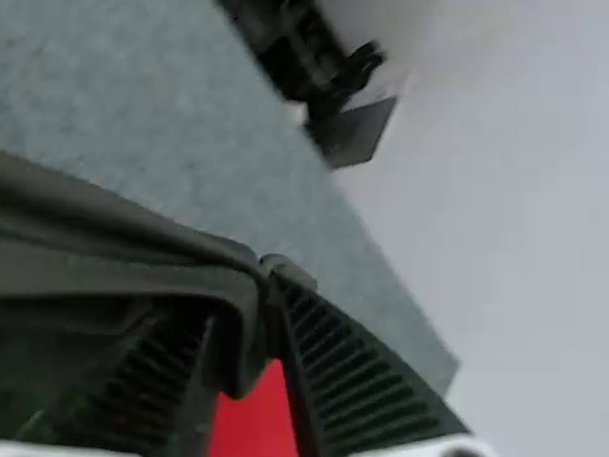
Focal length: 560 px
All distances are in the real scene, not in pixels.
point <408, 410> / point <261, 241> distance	0.44 metres
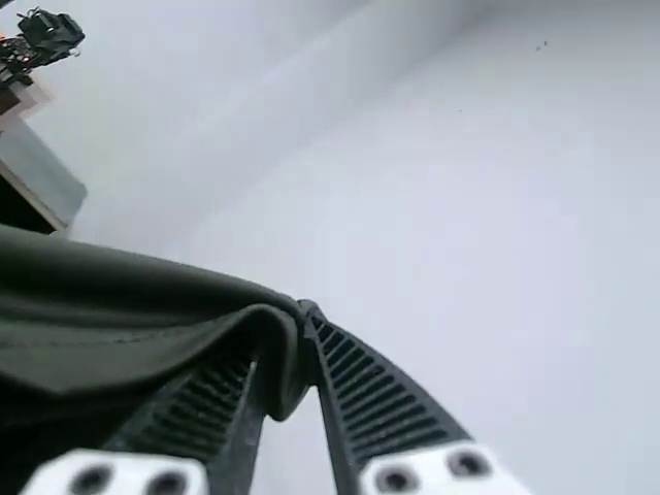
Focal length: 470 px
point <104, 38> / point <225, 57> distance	0.28 metres
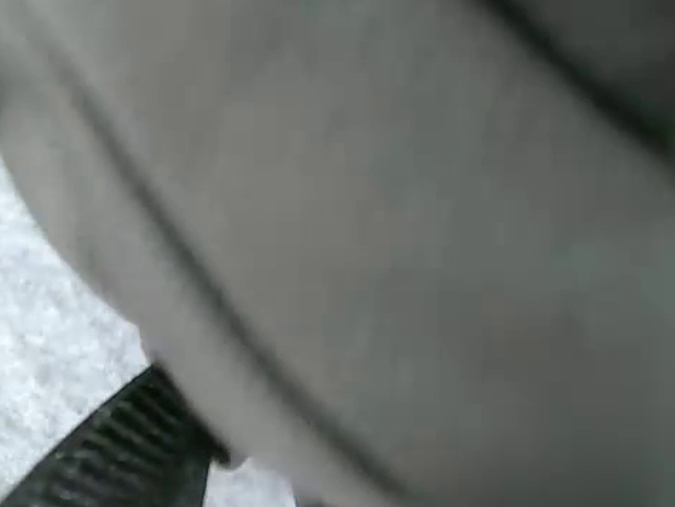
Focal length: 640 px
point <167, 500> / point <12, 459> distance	0.14 metres
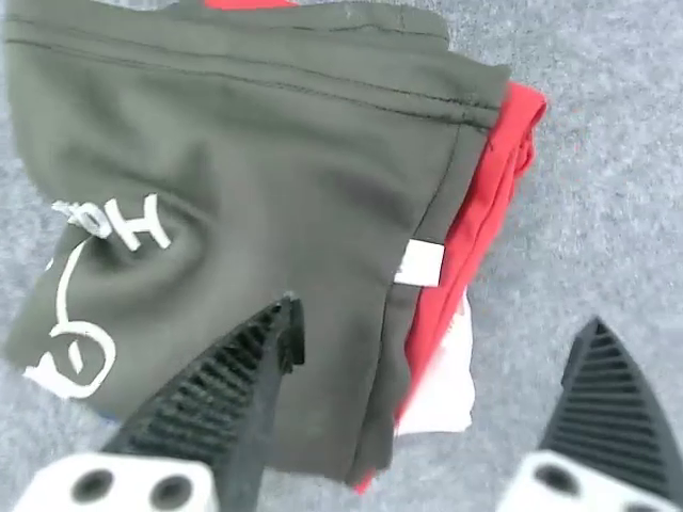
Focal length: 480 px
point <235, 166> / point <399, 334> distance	0.09 metres
